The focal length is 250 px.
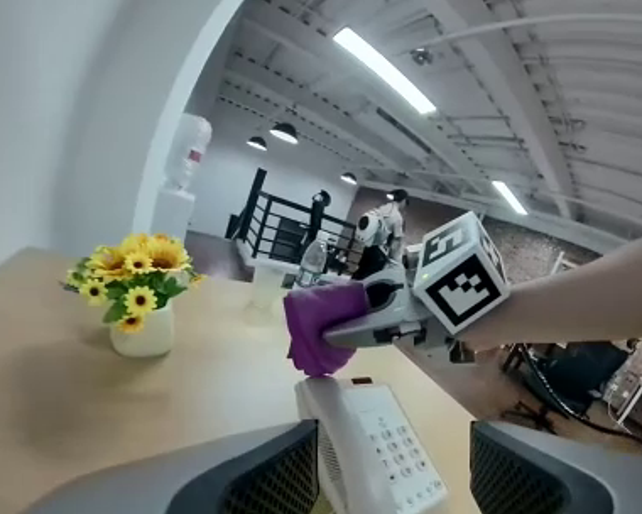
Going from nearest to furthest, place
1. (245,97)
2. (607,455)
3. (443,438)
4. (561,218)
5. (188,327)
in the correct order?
(607,455) → (443,438) → (188,327) → (561,218) → (245,97)

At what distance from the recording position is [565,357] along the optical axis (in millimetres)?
1532

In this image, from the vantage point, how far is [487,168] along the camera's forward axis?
3928mm

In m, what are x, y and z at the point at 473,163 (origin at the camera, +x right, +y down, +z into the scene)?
(2.647, -1.819, 4.050)

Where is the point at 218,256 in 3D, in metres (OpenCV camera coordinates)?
(-1.469, -0.035, 3.750)

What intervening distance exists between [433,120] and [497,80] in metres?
1.97

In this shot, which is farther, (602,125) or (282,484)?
(602,125)

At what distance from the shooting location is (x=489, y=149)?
335.4 cm

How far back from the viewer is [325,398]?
11.38 inches

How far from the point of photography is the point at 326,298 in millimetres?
270

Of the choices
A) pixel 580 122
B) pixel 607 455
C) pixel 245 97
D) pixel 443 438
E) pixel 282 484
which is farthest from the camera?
pixel 245 97

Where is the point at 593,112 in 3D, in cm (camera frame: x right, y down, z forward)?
(233.1, -151.9, 140.4)

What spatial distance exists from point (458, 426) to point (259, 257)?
3.57 m

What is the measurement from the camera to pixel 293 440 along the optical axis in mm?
67

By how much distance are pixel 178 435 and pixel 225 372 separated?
0.14 meters

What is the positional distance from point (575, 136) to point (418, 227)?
377.2cm

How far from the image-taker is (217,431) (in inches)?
11.10

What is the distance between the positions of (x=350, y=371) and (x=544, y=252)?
4928 mm

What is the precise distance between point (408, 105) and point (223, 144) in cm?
378.2

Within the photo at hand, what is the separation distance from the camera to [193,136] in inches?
61.29

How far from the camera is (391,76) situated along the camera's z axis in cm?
210.6

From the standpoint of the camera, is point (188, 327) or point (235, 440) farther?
point (188, 327)

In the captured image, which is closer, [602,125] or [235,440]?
[235,440]
